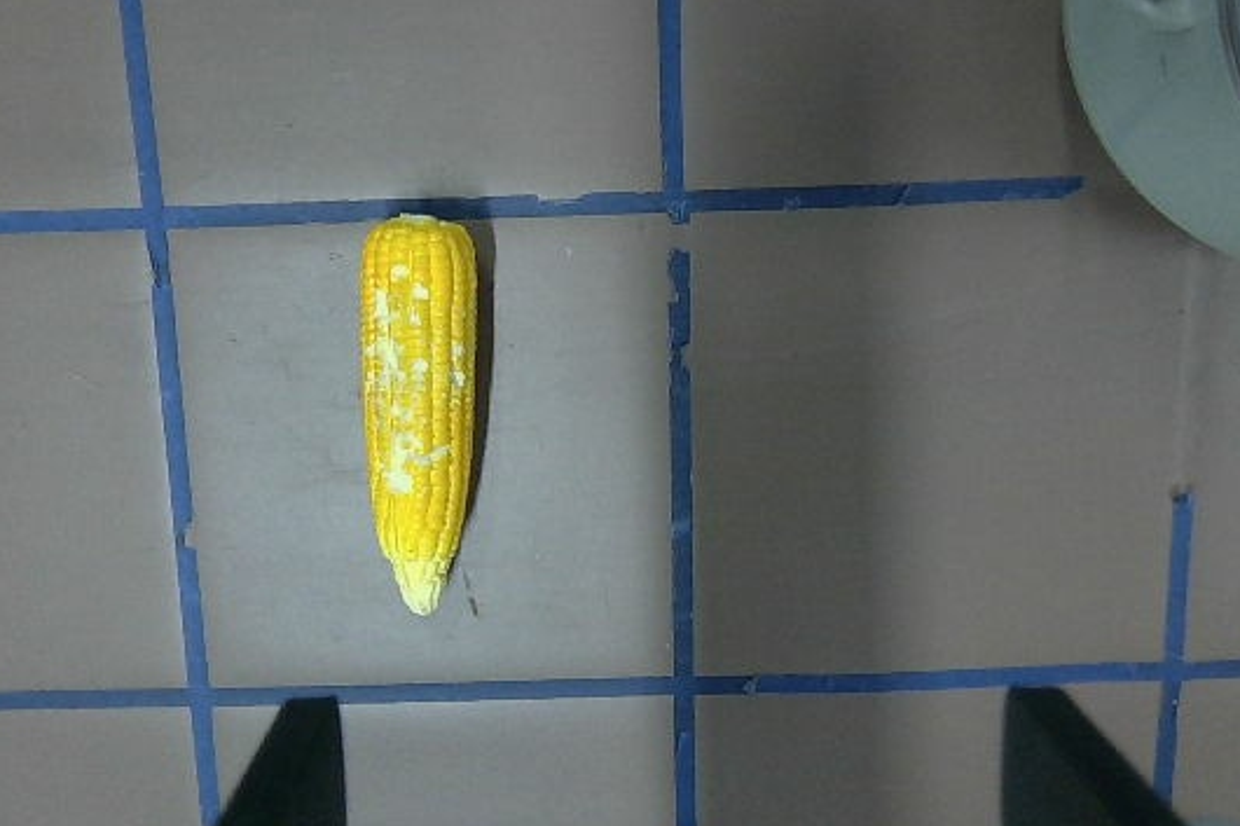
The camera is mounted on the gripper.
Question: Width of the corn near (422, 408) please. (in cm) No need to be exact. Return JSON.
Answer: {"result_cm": 5}

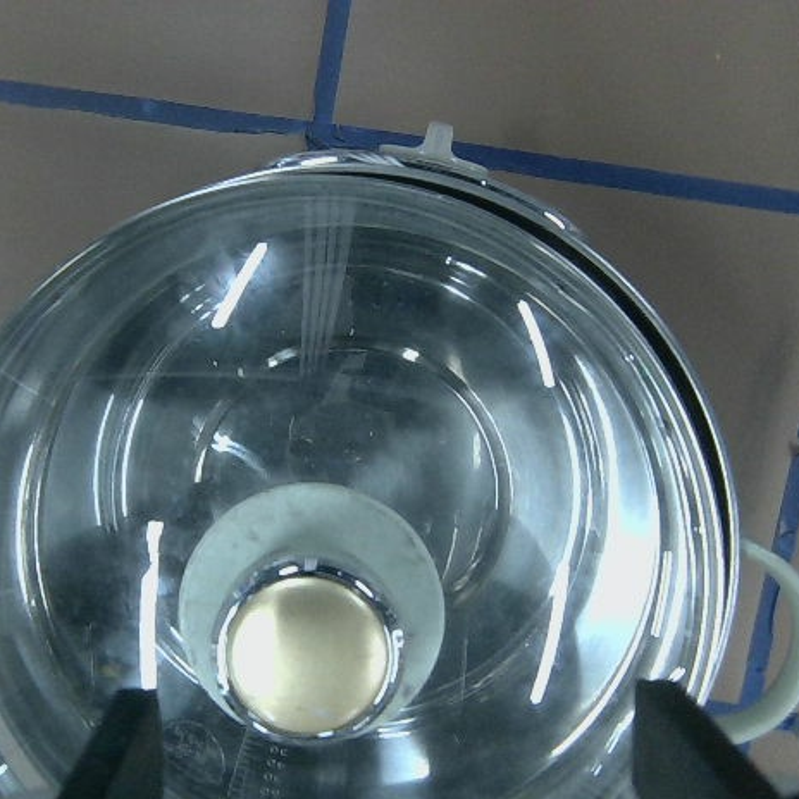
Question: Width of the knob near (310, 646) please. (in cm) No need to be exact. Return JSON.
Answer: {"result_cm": 4}

